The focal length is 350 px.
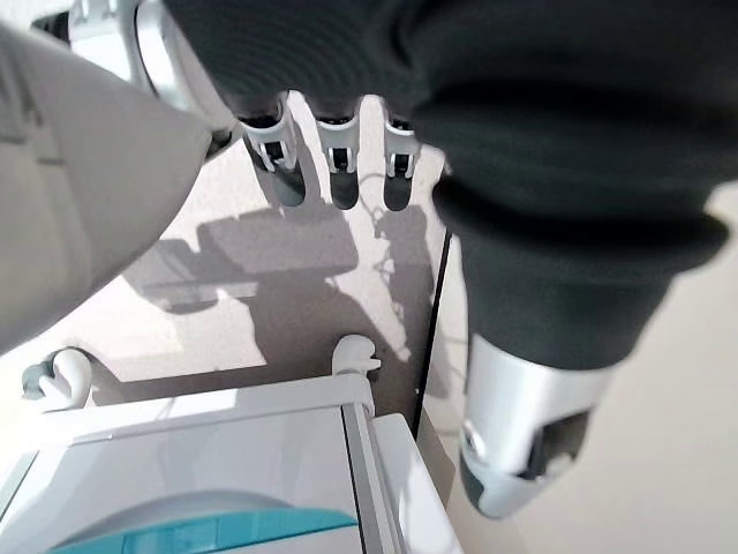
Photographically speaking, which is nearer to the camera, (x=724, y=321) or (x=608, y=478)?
(x=724, y=321)

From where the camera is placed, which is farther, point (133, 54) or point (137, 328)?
point (137, 328)

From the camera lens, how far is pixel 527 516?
0.53 metres

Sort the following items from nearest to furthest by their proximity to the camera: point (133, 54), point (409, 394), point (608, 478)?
1. point (133, 54)
2. point (608, 478)
3. point (409, 394)

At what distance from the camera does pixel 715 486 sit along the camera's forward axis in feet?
0.92

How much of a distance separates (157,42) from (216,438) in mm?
499

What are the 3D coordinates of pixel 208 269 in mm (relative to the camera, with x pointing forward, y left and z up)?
(685, 295, 67)

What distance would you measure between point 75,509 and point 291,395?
0.31 meters

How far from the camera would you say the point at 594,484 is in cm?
40.3

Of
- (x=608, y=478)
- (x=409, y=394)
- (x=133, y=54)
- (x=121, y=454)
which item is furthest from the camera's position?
(x=409, y=394)

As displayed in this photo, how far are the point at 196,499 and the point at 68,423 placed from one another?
0.30 meters

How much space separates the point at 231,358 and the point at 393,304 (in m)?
0.37

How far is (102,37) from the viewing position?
0.24m

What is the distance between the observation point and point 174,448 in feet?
1.78

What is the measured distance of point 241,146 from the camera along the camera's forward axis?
0.60 m

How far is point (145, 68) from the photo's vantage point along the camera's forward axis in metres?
0.26

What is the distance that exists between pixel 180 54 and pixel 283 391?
19.74 inches

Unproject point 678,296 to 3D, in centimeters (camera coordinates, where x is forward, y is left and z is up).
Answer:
(30.5, -26.7, 0.7)

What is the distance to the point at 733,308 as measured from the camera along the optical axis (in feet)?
0.87

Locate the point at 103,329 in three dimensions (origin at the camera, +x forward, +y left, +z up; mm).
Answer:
(705, 505, -49)

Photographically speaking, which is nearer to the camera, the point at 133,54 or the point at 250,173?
the point at 133,54

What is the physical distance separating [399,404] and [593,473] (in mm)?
497

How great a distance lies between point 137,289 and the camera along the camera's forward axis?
0.68 meters
